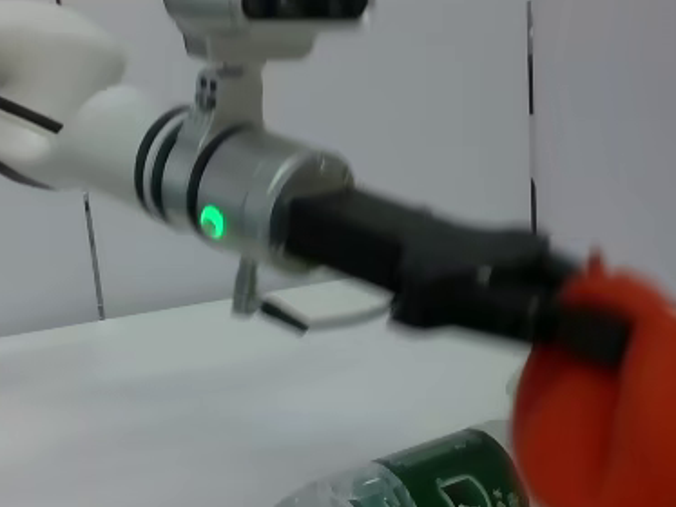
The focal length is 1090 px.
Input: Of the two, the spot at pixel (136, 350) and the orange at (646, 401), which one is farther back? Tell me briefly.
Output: the spot at pixel (136, 350)
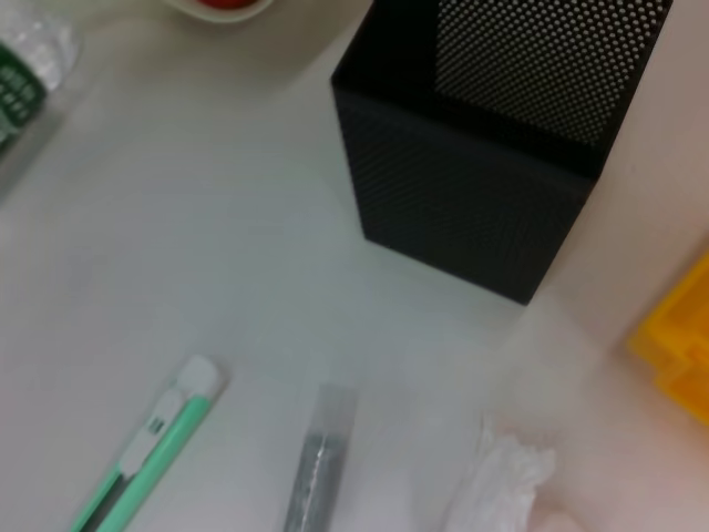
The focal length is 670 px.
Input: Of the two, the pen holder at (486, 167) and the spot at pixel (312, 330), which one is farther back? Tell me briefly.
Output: the spot at pixel (312, 330)
